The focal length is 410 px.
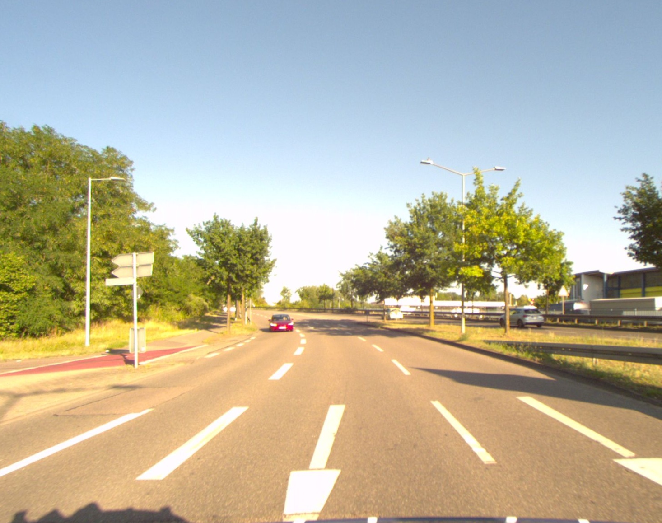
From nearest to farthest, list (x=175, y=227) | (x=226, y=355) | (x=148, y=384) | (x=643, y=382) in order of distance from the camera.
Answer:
(x=643, y=382), (x=148, y=384), (x=226, y=355), (x=175, y=227)

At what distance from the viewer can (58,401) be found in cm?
858

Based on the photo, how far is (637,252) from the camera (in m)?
21.7

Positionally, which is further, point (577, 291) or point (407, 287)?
point (577, 291)

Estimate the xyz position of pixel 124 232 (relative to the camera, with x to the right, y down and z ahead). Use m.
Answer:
(-14.53, -1.87, 31.77)

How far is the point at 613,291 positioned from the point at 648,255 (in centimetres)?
2495

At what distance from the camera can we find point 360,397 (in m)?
7.89

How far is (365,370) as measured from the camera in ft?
37.4

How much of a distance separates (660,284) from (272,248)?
36135 mm

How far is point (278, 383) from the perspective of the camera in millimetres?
9868

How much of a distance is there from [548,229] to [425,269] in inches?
448

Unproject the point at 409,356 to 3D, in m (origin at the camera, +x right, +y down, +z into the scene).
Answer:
(2.88, 3.40, 14.19)

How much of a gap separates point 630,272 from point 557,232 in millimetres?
28774

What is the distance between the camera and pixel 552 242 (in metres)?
16.6

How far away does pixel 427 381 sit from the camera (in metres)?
9.14

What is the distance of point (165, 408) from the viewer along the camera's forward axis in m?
7.63

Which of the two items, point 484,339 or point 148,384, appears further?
point 484,339

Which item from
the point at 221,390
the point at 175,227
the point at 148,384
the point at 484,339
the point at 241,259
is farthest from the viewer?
the point at 175,227

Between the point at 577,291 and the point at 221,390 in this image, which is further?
the point at 577,291

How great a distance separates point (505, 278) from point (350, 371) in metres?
10.2

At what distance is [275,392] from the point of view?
8.75m

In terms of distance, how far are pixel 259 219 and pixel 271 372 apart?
18071 mm

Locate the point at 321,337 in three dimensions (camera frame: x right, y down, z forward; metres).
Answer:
(-0.41, 4.92, 26.18)
